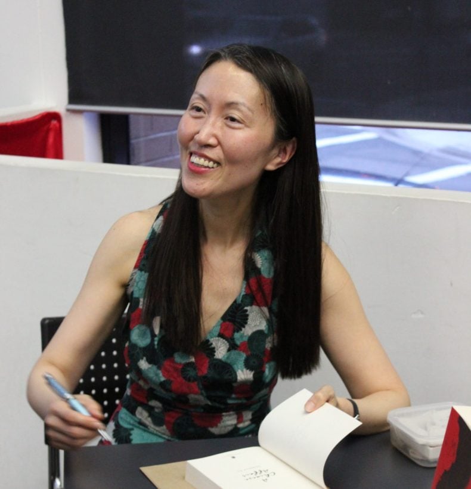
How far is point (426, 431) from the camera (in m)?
1.624
